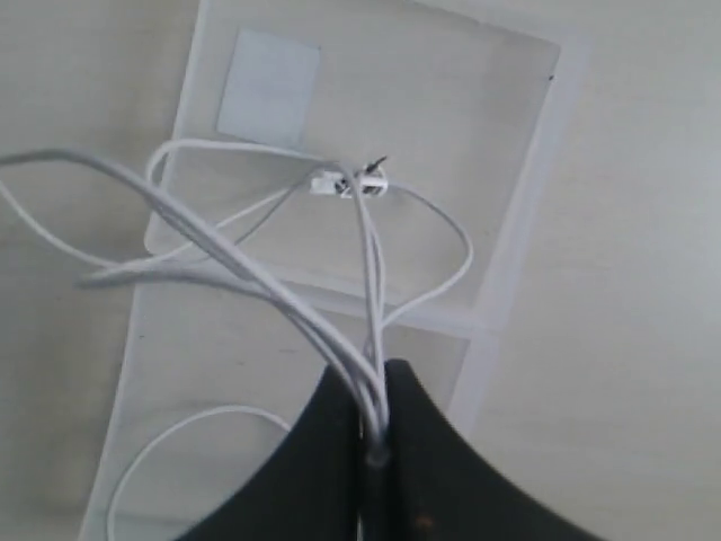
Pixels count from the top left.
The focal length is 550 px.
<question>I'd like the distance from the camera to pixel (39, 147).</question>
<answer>16.9 cm</answer>
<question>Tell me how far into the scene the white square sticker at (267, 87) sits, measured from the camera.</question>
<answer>17.3 cm</answer>
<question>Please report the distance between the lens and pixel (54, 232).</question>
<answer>17.4 cm</answer>
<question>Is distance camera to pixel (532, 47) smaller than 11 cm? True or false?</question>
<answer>false</answer>
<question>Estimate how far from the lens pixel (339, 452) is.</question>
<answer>8.2 cm</answer>
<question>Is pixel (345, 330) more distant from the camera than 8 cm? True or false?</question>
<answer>true</answer>
